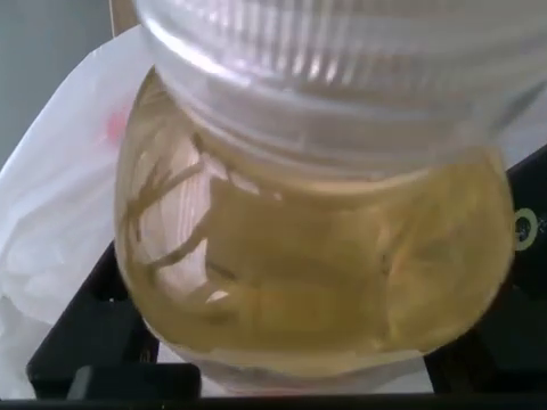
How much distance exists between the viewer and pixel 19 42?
1.094 m

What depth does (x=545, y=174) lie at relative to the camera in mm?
124

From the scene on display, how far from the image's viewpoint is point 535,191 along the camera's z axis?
0.413 feet

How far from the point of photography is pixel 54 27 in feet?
3.670
